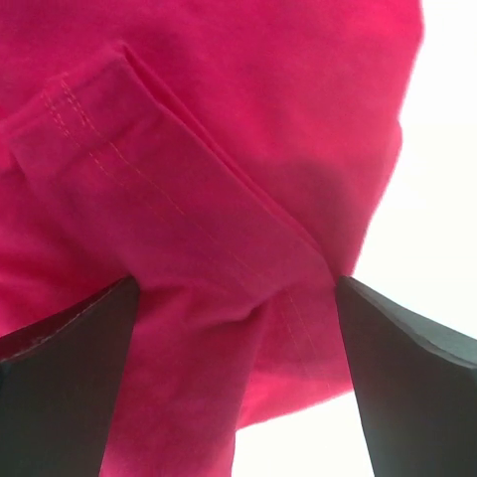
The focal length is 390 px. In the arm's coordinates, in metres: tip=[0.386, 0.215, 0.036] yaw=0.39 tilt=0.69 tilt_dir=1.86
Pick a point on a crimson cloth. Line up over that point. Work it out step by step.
Crimson cloth: pixel (197, 149)
Where the gripper would land: (233, 289)
Error right in the picture ~ -0.013 m
Error up in the picture ~ 0.053 m
Picture right, in the arm's axes = (cos(yaw), sin(yaw)) = (cos(0.39), sin(0.39)) = (0.925, 0.380)
Picture up, in the arm's axes = (-sin(yaw), cos(yaw)) = (-0.380, 0.925)
Move = error right * picture right + error up * picture up = -0.013 * (0.925, 0.380) + 0.053 * (-0.380, 0.925) = (-0.032, 0.044) m
Goal = tip + move = (0.386, 0.215) + (-0.032, 0.044) = (0.354, 0.259) m
Distance to move = sqrt((-0.032)**2 + 0.044**2) = 0.054 m
Lined up already (within 0.02 m)? 0.054 >= 0.02, so no
